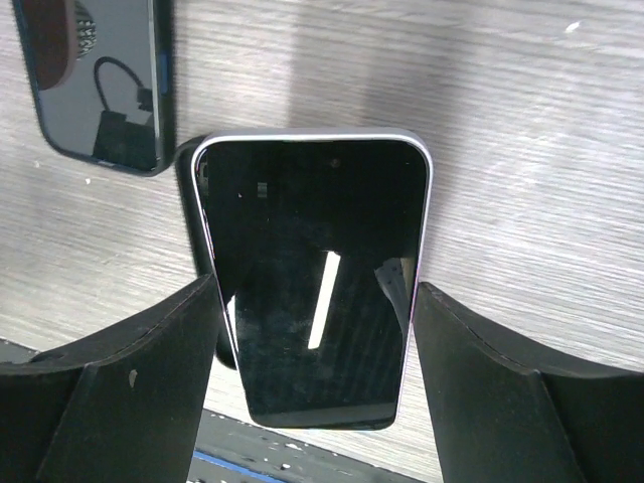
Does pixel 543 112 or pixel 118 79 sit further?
pixel 118 79

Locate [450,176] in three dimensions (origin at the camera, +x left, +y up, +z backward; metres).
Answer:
(-0.057, 0.029, -0.178)

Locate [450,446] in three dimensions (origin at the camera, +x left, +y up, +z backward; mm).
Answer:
(-34, -55, -104)

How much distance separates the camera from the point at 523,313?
201 millimetres

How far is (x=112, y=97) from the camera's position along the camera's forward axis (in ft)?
0.61

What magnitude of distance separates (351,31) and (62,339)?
12.23 inches

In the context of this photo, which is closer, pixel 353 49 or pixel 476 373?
pixel 476 373

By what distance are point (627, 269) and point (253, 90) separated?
0.19m

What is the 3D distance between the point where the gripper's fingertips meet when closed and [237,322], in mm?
32

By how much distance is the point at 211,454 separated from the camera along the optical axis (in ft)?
1.09

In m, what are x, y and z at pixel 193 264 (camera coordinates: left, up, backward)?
(0.079, -0.014, -0.239)

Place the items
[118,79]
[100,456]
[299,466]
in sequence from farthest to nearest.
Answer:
1. [299,466]
2. [118,79]
3. [100,456]

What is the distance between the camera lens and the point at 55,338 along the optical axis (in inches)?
12.24

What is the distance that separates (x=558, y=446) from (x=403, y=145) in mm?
75

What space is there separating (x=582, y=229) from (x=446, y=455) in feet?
0.41

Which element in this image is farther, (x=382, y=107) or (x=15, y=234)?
(x=15, y=234)

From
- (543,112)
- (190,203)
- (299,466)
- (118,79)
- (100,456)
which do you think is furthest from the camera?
(299,466)

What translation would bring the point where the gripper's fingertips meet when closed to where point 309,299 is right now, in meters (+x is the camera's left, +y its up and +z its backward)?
(0.002, -0.003, 0.010)

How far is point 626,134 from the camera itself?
153 mm

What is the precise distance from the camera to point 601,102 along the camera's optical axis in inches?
5.92

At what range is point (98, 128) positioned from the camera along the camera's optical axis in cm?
19.8

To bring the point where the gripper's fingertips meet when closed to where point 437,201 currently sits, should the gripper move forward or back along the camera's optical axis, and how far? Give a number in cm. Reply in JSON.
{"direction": "forward", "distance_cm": 3.5}

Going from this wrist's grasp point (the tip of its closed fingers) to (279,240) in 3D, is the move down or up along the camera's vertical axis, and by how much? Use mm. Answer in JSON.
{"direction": "up", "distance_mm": 18}

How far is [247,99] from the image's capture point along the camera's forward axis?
0.18m

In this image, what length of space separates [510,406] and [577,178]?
0.13m

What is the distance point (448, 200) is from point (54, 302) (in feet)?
0.94

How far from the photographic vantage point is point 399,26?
15.5 cm
